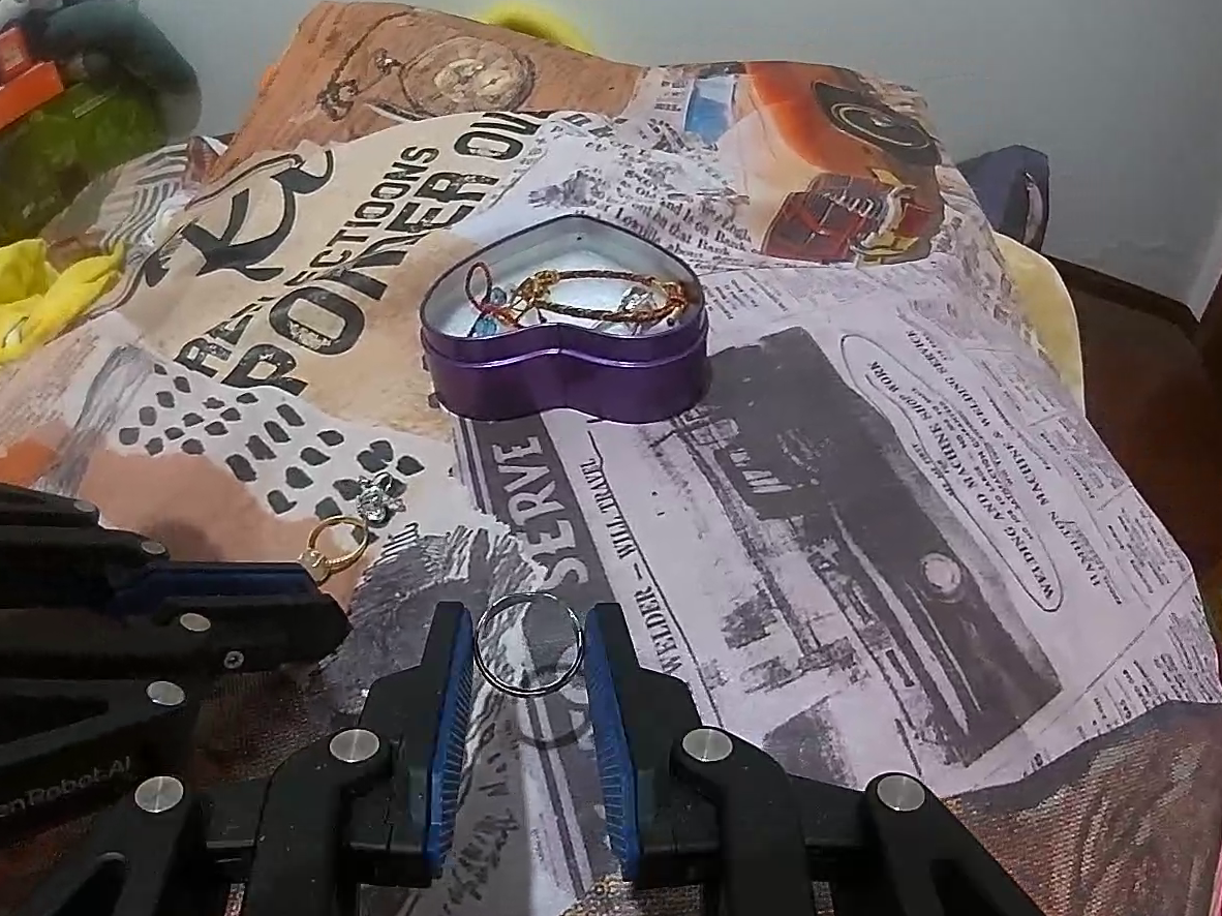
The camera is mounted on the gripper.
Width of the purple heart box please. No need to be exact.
4 in

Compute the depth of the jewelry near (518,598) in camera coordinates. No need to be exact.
7 in

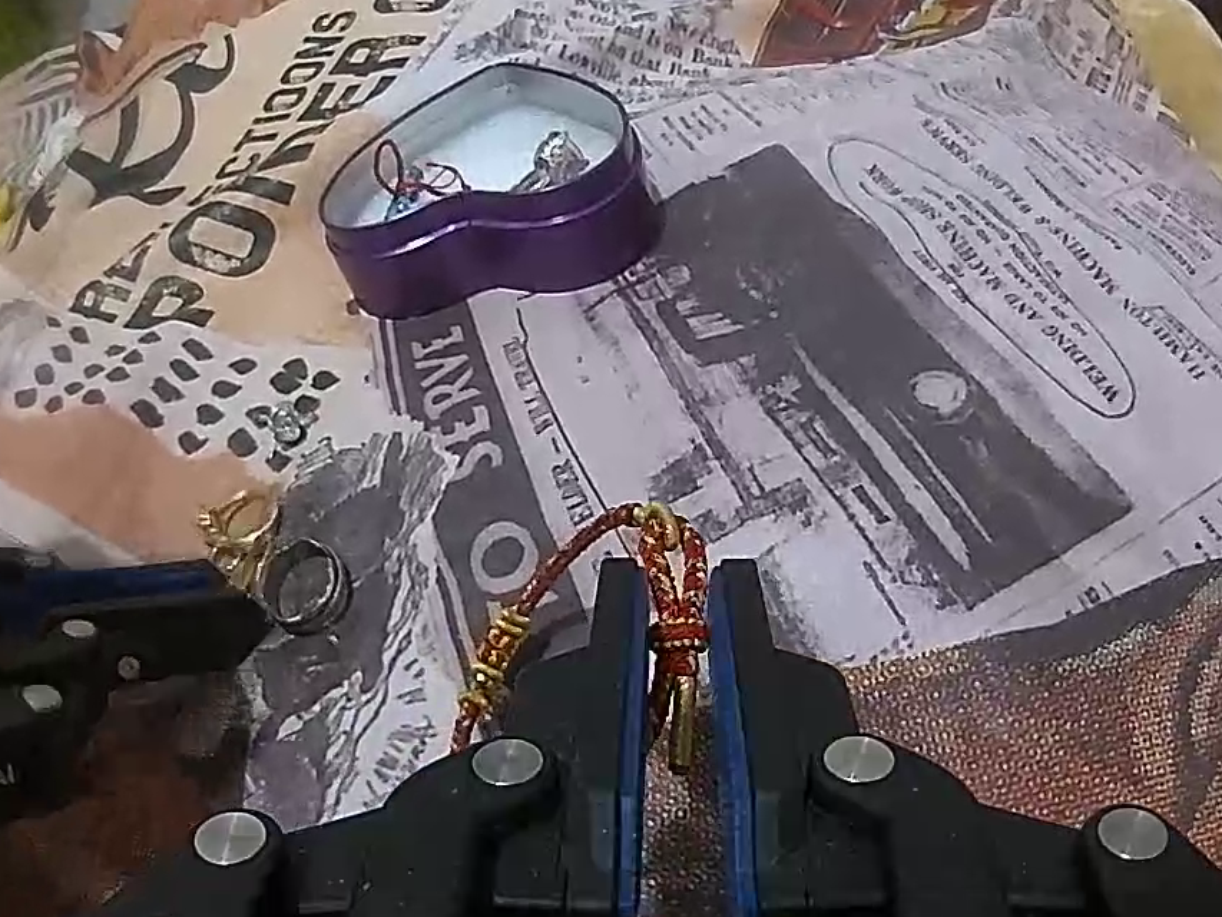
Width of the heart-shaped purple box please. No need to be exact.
4 in

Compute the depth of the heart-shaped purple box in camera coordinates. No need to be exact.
10 in

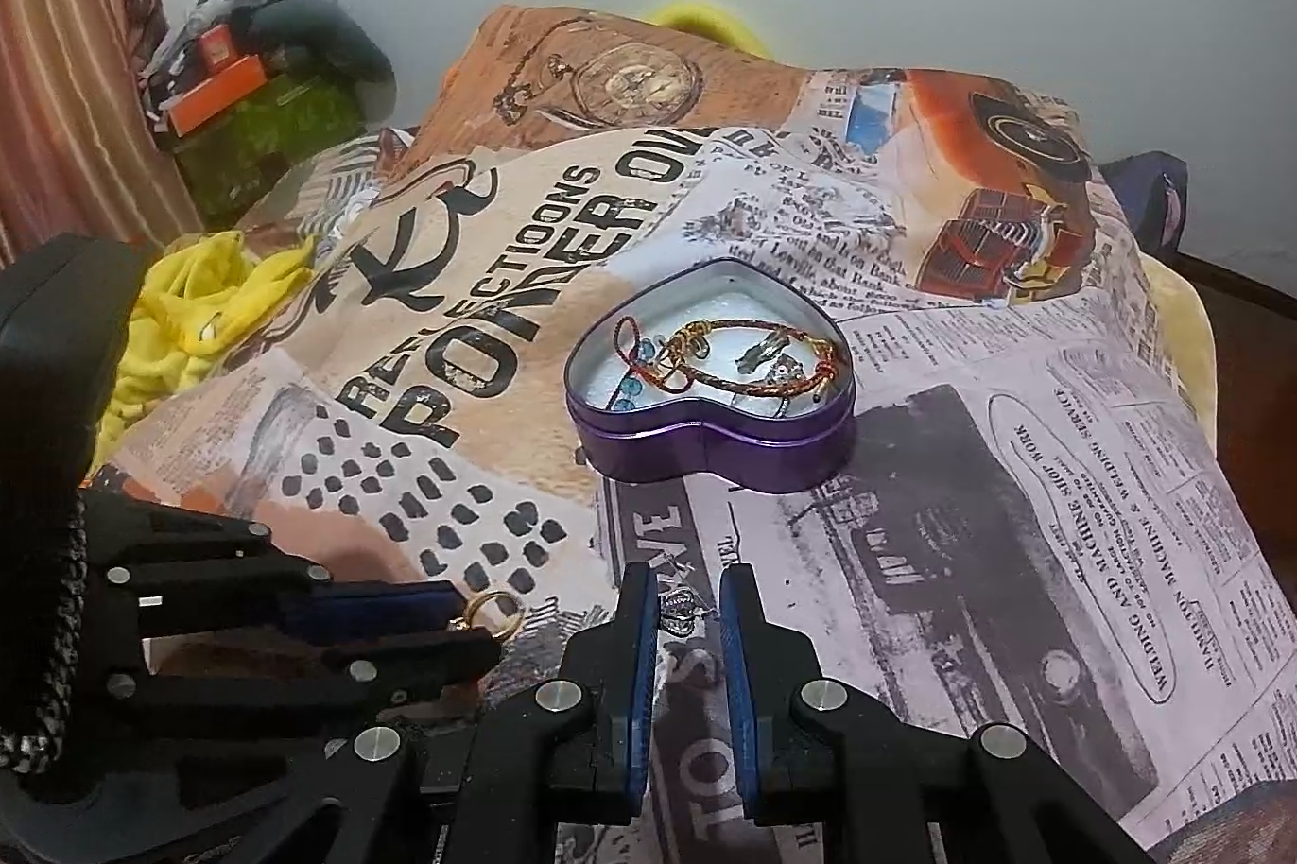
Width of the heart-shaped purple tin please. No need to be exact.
4 in

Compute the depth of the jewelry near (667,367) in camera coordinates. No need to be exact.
8 in

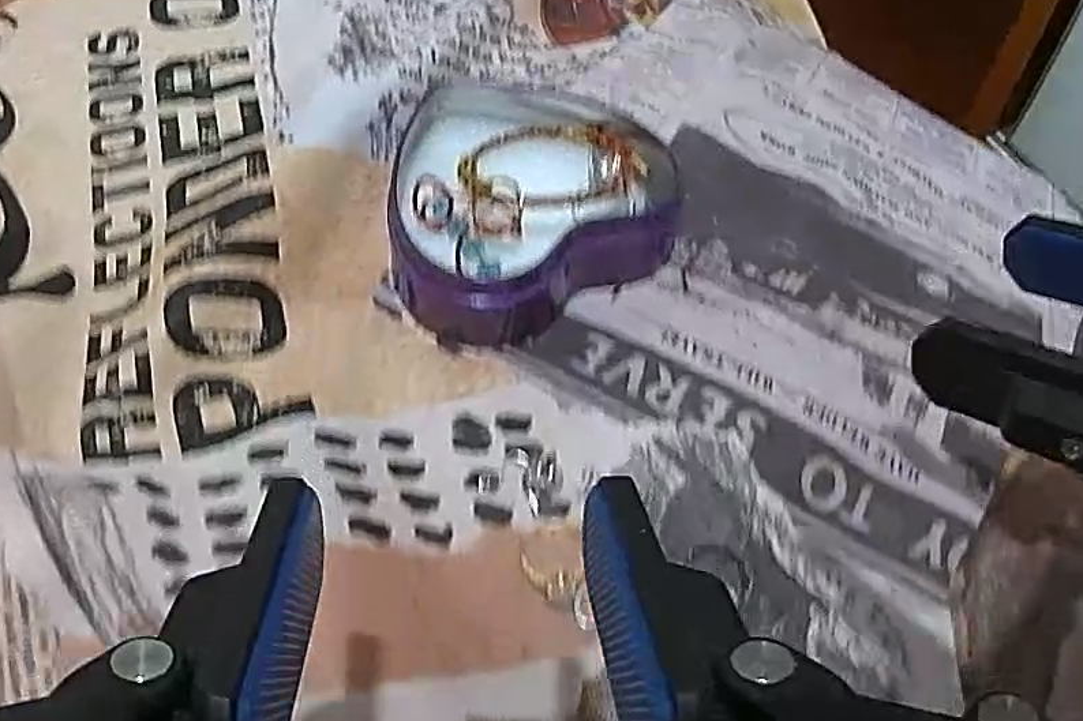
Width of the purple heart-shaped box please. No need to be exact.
4 in

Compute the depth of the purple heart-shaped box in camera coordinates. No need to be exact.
11 in

